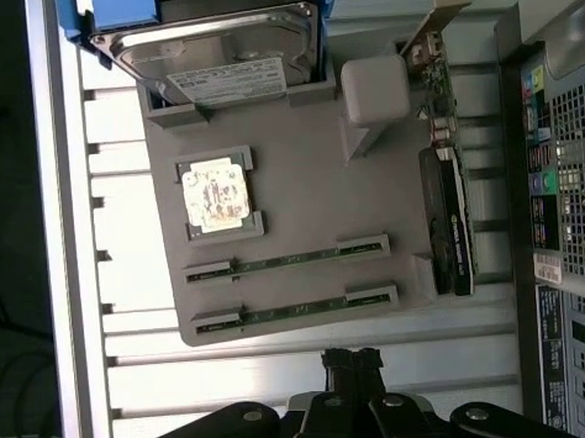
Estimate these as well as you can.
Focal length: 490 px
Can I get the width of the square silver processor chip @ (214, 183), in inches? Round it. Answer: About 2in.
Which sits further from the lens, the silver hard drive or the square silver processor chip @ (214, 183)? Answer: Probably the square silver processor chip.
